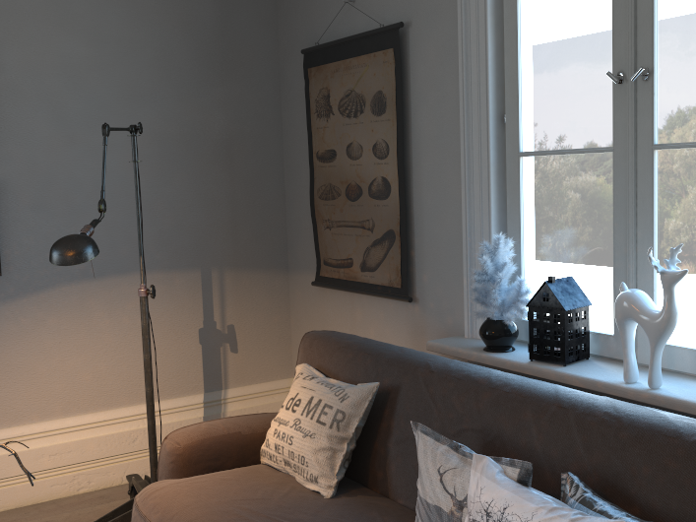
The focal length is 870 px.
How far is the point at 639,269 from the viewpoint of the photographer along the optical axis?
273 centimetres

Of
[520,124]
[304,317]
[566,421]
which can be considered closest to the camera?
[566,421]

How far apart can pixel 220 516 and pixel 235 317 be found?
1.93m

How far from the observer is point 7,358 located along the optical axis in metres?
3.80

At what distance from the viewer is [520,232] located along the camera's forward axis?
3157mm

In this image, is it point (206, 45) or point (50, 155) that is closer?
point (50, 155)

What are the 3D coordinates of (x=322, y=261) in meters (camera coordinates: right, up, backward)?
(-0.12, 0.00, -4.21)

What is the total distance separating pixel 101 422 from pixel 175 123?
145cm

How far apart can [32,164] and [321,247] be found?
1361 mm

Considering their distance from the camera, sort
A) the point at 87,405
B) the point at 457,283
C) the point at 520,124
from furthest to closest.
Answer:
the point at 87,405 > the point at 457,283 > the point at 520,124

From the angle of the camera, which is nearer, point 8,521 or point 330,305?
point 8,521

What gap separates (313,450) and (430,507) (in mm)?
615

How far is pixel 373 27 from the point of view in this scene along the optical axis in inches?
147

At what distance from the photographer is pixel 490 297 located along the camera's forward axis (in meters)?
3.11

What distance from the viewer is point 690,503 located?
6.09 ft

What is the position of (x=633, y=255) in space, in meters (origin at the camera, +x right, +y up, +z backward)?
(0.89, 0.02, -2.73)

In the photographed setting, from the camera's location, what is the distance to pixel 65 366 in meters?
3.94

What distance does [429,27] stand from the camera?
342 centimetres

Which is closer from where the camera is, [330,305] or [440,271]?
[440,271]

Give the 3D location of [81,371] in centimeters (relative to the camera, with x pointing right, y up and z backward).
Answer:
(-123, -51, -398)

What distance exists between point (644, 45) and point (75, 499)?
9.85 feet

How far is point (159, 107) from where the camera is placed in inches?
162

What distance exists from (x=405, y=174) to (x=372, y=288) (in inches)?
21.1
